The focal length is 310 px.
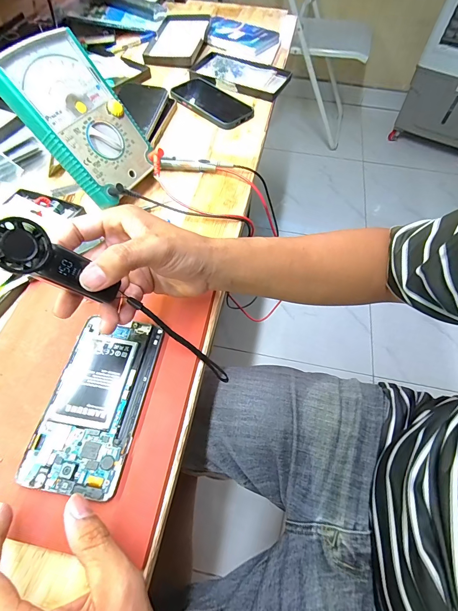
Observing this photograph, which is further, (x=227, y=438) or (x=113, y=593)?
(x=227, y=438)

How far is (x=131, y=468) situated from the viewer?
245mm

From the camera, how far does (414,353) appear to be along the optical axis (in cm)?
108.5

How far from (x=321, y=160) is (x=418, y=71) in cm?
54.7

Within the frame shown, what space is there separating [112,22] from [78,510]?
0.935 meters

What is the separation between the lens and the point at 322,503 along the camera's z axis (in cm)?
36.4

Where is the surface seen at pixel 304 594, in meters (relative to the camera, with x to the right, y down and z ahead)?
(0.082, 0.313, 0.338)

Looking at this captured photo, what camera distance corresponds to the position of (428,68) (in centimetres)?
143.5

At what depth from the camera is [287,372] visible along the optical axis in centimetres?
44.8

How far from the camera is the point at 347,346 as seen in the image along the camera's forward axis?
1.074m

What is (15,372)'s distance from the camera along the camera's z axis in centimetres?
28.5

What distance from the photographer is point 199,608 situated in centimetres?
38.2

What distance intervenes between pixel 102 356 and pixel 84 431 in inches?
2.50

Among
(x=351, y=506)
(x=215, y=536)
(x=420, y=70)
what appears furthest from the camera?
(x=420, y=70)

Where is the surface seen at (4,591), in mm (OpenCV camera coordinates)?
(-114, 145, 158)

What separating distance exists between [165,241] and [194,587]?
1.570ft

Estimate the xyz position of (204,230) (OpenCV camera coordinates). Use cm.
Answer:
(-3.1, -9.8, 40.8)

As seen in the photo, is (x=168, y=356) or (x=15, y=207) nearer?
(x=168, y=356)

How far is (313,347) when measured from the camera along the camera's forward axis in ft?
3.570

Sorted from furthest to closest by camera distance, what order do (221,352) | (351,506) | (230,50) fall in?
(221,352) > (230,50) > (351,506)

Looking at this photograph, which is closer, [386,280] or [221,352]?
[386,280]

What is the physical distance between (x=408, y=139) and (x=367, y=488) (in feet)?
6.562

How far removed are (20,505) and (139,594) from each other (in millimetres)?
118
